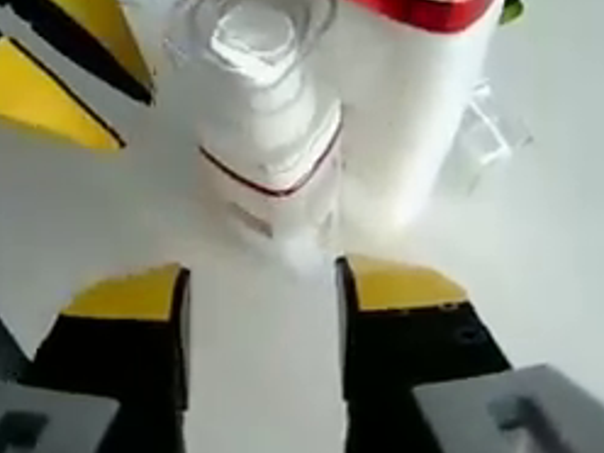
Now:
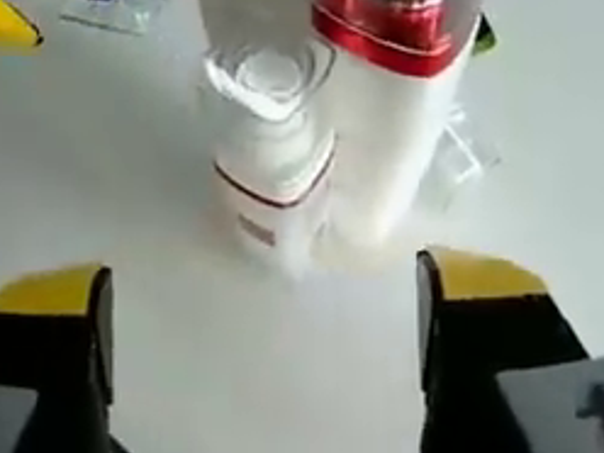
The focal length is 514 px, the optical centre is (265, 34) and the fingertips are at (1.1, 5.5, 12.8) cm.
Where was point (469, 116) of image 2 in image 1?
[495, 91]
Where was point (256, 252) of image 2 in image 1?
[254, 243]
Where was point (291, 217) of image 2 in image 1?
[288, 207]
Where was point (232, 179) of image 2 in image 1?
[220, 162]
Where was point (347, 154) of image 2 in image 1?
[355, 129]
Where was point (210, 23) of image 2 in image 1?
out of view
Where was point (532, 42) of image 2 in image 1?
[558, 18]
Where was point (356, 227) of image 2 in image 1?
[369, 216]
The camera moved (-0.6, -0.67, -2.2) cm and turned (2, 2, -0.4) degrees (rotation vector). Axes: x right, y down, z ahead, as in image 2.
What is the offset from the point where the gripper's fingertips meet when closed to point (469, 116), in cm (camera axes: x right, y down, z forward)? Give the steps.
Same point in image 1: (495, 91)
Lens distortion: too large to triangulate
Estimated depth: about 23.7 cm
Right of the camera: about 10.0 cm
Down from the camera: about 4.0 cm
From the fingertips = (right, down, depth) - fingertips = (10.0, 4.0, 23.7) - (1.1, 5.5, 12.8) = (8.9, -1.5, 10.9) cm
Between the fingers? no
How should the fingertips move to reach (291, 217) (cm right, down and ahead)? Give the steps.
Same point in image 1: (288, 207)
Lens distortion: small
With the camera's turn undone = (288, 207) rotated by (-2, -2, 0.4) degrees = (269, 227)
Disparity in x = 269 - 291 = -22 px
Pixels from centre = 269 - 265 = 4 px
Depth = (focal length * move right - pixels from centre * move ahead) / disparity = (514 * (-0.6) - 4 * (-2.2)) / (-22) = (-308.4 - (-8.8)) / (-22) = -299.6 / (-22) = 13.6 cm
Right of the camera: about 0.7 cm
Down from the camera: about 5.1 cm
From the fingertips = (right, down, depth) - fingertips = (0.7, 5.1, 13.6) - (1.1, 5.5, 12.8) = (-0.4, -0.4, 0.8) cm
Between the fingers? maybe
